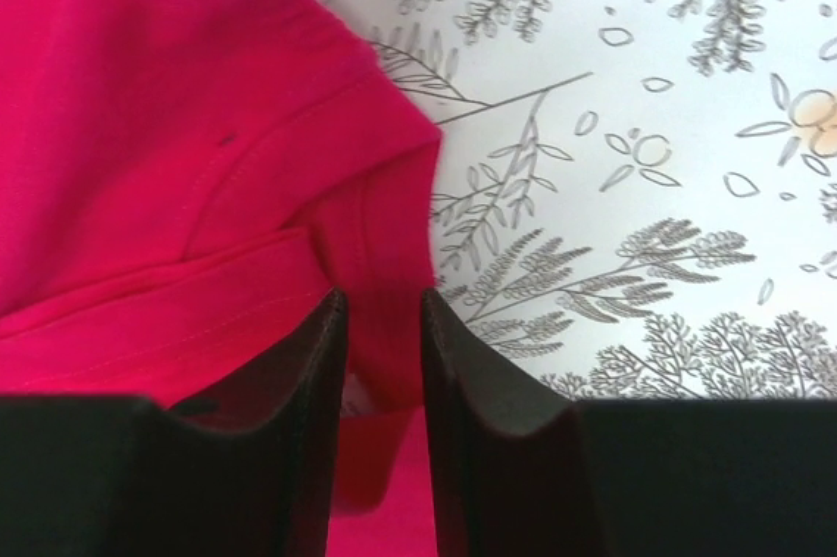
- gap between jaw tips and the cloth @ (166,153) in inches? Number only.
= 2.5
